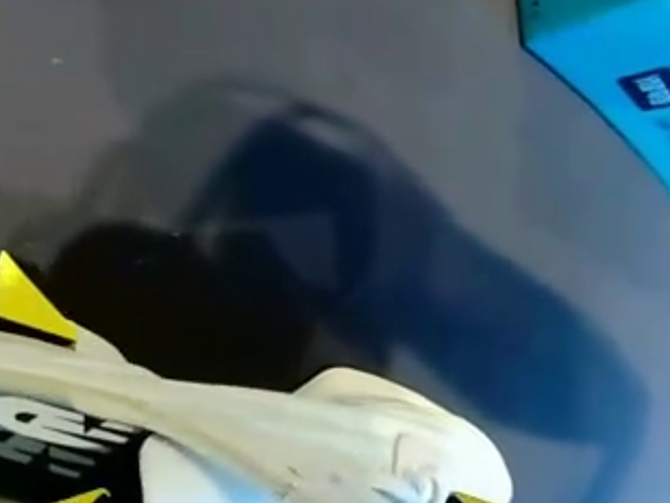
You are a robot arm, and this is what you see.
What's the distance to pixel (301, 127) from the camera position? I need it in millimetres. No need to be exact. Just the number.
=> 220
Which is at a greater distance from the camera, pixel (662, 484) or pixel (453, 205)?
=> pixel (662, 484)
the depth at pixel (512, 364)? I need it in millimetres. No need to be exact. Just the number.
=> 283
